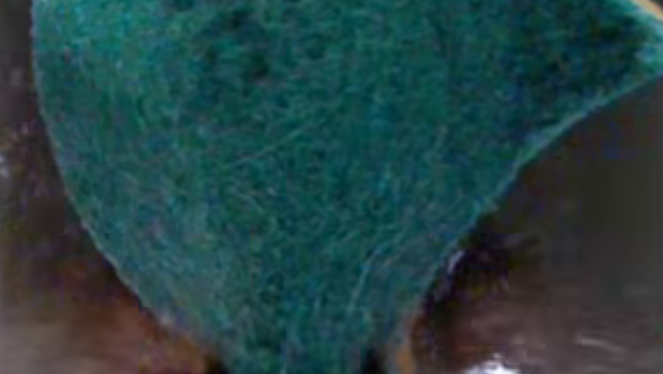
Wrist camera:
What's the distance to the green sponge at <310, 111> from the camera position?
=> Around 3.0 inches
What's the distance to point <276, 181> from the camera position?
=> Around 3.0 inches
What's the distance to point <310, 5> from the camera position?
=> Around 3.0 inches
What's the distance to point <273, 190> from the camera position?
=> Around 3.0 inches
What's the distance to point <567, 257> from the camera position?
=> Around 4.0 inches
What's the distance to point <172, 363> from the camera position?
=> Around 4.0 inches
